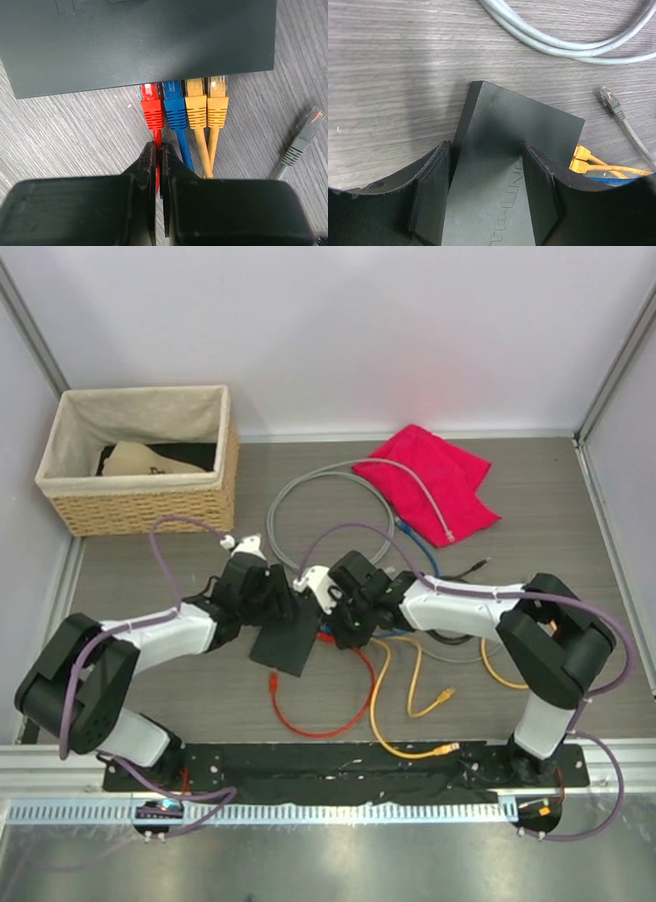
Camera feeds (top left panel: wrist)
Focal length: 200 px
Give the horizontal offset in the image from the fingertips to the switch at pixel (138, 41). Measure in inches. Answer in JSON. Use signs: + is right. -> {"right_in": -0.5}
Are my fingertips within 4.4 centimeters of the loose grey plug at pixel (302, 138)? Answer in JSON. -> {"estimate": false}
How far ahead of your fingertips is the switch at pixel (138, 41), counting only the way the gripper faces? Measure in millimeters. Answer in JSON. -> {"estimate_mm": 22}
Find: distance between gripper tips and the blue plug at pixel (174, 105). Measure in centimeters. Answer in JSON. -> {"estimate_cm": 3.8}
